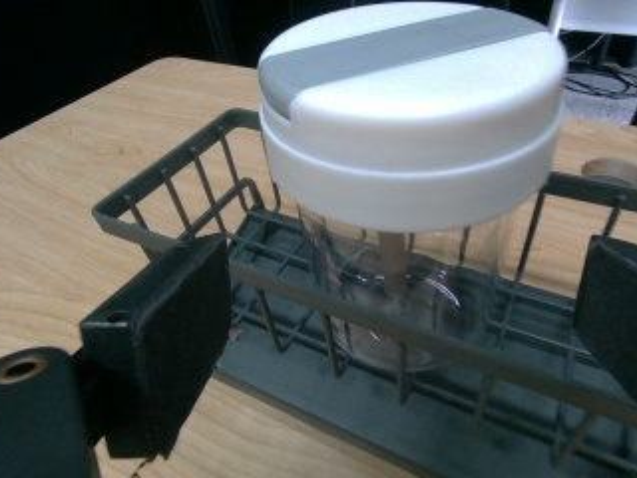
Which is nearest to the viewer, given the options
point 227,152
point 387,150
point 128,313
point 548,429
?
point 128,313

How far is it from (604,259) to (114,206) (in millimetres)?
169

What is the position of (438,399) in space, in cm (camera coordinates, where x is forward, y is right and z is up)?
(18.2, 5.2, -6.9)

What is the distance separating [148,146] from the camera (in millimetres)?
422

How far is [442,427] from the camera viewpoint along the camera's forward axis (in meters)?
0.177

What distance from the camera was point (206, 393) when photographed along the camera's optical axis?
0.734 ft

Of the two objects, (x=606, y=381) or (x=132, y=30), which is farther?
(x=132, y=30)

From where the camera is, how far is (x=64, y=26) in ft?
3.295

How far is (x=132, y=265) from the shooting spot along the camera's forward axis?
301mm

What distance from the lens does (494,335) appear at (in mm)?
188

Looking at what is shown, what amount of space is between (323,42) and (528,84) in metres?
0.056

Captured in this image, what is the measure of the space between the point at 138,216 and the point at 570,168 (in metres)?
0.308

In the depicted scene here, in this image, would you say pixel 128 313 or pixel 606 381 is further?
pixel 606 381

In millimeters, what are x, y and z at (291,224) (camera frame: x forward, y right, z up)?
(253, -15, 9)

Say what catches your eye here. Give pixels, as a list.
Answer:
- dark wire basket [188,170]

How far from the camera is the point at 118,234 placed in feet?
0.561

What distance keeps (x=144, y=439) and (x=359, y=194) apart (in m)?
0.062

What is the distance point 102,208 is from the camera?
17.4 cm
